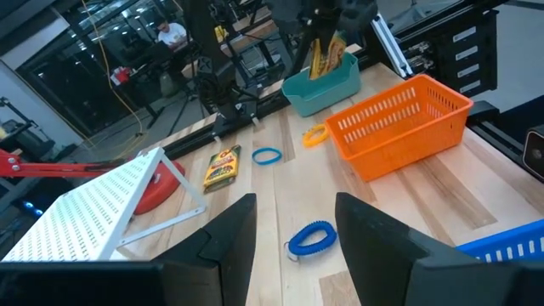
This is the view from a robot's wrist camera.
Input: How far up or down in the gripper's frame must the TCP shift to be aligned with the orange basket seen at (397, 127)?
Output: 1.8in down
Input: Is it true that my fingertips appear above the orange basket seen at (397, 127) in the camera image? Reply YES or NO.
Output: NO
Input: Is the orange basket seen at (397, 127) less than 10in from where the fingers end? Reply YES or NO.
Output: NO
